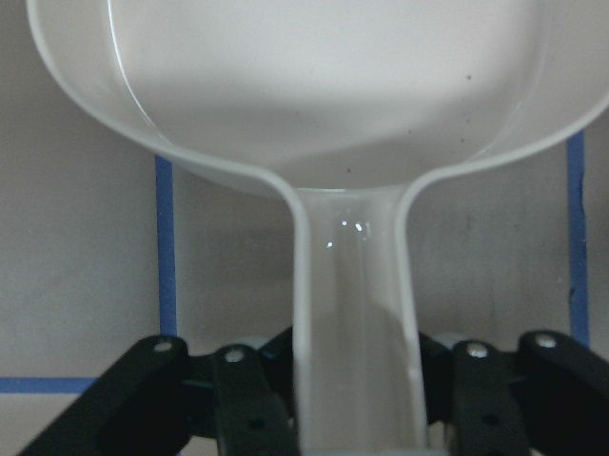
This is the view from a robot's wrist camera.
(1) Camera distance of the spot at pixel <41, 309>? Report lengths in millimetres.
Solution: 289
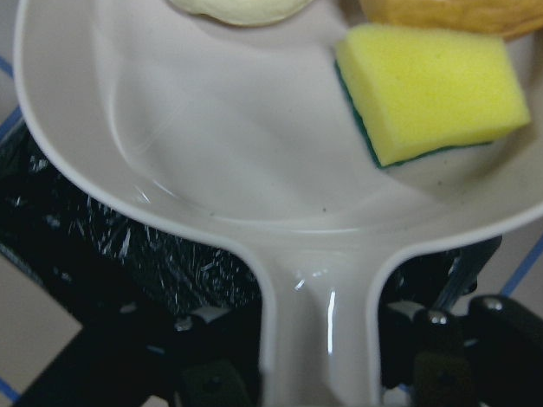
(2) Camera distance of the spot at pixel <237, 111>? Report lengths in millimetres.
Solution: 192
